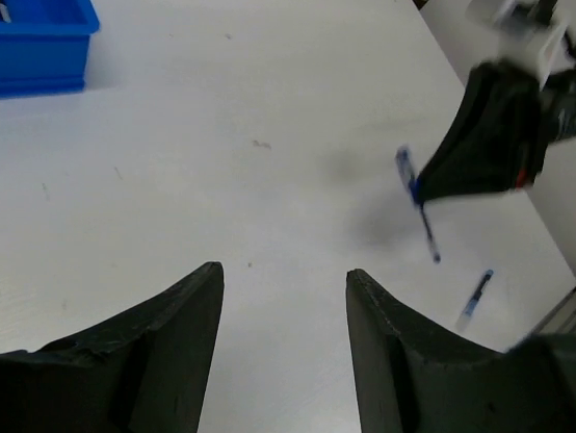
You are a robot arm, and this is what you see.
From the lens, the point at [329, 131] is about 58 cm away.
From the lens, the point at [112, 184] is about 39 cm away.
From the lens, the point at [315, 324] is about 44 cm away.
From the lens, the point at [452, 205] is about 65 cm away.
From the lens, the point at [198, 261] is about 40 cm away.
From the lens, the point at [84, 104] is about 41 cm away.
